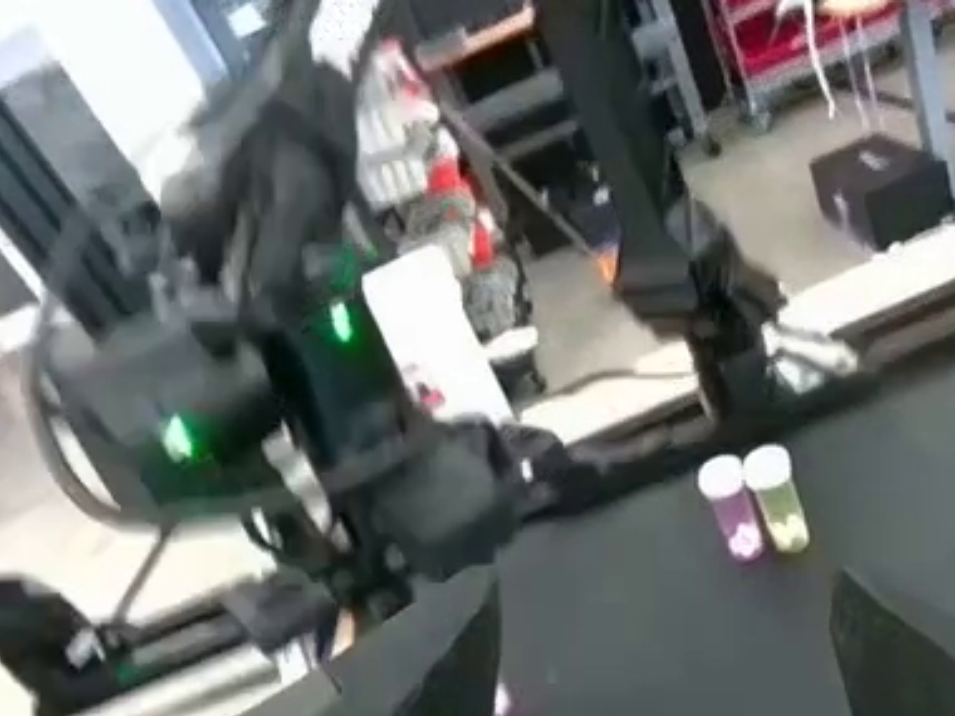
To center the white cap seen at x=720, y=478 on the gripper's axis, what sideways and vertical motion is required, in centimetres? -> Shift 6.8 centimetres right and 12.8 centimetres down.
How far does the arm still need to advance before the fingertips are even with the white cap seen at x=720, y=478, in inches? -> I'd say 14.0 inches.
